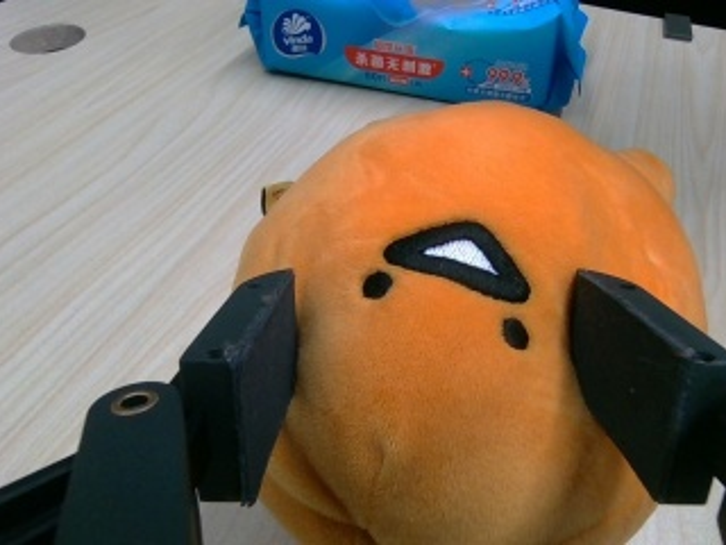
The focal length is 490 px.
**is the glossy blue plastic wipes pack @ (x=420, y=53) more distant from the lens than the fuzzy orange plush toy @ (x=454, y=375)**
Yep.

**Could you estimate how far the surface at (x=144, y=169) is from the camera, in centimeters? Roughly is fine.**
27

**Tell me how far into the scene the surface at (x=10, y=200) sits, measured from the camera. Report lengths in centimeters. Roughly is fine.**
26

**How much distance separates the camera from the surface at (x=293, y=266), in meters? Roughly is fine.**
0.10

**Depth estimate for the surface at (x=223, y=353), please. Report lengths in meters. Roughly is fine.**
0.07

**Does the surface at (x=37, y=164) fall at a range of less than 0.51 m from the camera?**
Yep.

